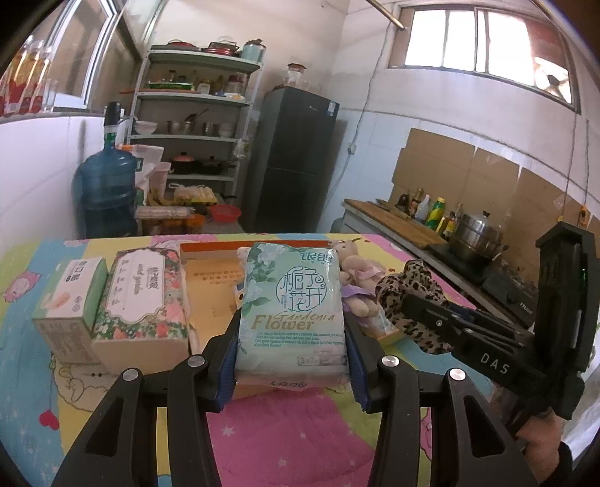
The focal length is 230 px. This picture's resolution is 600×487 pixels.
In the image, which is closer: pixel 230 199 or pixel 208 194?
pixel 208 194

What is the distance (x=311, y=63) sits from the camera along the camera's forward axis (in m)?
1.904

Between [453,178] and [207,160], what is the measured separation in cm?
198.4

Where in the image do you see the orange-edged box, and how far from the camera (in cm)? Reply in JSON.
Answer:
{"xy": [210, 279], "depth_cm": 30.4}

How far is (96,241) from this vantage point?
30.3 centimetres

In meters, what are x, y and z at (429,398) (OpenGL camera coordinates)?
(0.048, -0.051, -0.061)

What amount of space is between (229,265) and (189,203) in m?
1.130

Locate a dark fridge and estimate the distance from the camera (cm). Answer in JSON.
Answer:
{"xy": [296, 161], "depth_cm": 194.5}

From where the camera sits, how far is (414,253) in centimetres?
98.2

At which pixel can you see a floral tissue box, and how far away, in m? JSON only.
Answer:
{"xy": [141, 300], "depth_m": 0.165}

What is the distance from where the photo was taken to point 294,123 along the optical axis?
172.1cm

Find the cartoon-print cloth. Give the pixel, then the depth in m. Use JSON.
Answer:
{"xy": [285, 435], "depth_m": 0.150}

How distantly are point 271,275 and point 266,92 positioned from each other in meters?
2.377

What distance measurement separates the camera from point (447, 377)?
0.062 metres

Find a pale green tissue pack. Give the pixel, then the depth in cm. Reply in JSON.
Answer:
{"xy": [293, 311], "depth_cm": 10.3}

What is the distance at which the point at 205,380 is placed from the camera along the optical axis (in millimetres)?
70

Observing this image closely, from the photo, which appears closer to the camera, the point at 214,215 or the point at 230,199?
the point at 214,215

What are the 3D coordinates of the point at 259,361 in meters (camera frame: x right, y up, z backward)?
(-0.015, -0.044, -0.089)

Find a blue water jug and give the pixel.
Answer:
[107, 184]

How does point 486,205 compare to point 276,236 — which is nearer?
point 276,236

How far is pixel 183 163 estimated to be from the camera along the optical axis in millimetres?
1669

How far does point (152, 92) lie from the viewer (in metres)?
1.182

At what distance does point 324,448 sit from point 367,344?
5.32 inches
